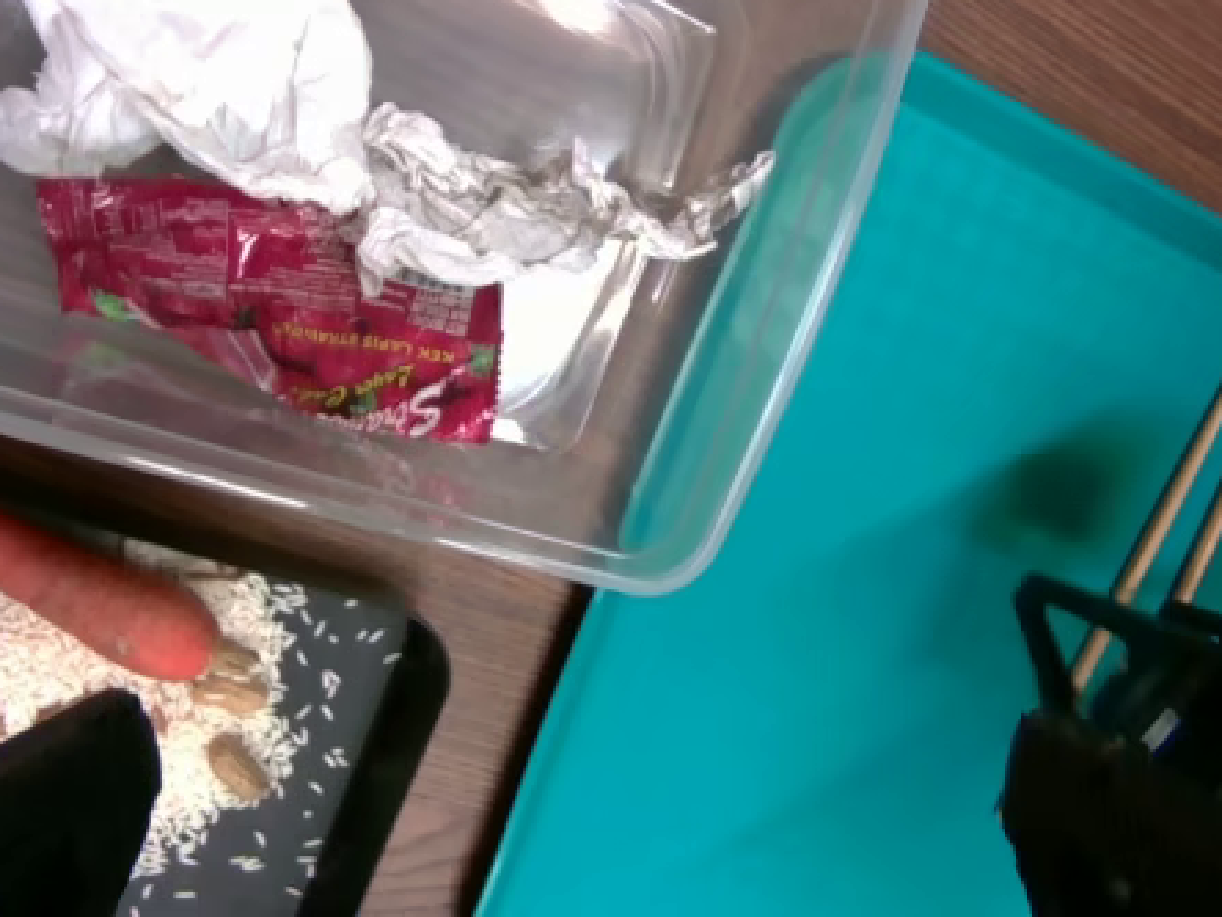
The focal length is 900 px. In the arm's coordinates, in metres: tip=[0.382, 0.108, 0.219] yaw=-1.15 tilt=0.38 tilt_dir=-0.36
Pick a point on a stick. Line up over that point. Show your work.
Stick: at (1146, 549)
Where the gripper would land: (415, 426)
Gap right in the image ≈ 0.328 m
Gap up in the image ≈ -0.077 m
Image right, in the arm's axes = (cos(yaw), sin(yaw)) = (cos(-1.15), sin(-1.15)) = (0.408, -0.913)
Image up, in the arm's axes = (-sin(yaw), cos(yaw)) = (0.913, 0.408)
Move = gap right × image right + gap up × image up = 0.328 × (0.408, -0.913) + (-0.077) × (0.913, 0.408) = (0.064, -0.331) m
New position = tip + move = (0.382, 0.108) + (0.064, -0.331) = (0.446, -0.223) m
Length of the move = √(0.064² + (-0.331)²) = 0.337 m
Already lined up (within 0.02 m)? 0.337 ≥ 0.02, so no
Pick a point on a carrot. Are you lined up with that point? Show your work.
Carrot: at (136, 615)
Where the gripper would land: (415, 426)
Gap right in the image ≈ -0.083 m
Gap up in the image ≈ -0.058 m
Image right, in the arm's axes = (cos(yaw), sin(yaw)) = (cos(-1.15), sin(-1.15)) = (0.408, -0.913)
Image up, in the arm's axes = (-sin(yaw), cos(yaw)) = (0.913, 0.408)
Move = gap right × image right + gap up × image up = -0.083 × (0.408, -0.913) + (-0.058) × (0.913, 0.408) = (-0.087, 0.052) m
New position = tip + move = (0.382, 0.108) + (-0.087, 0.052) = (0.295, 0.160) m
Length of the move = √((-0.087)² + 0.052²) = 0.101 m
Lined up (within 0.02 m)? 0.101 ≥ 0.02, so no
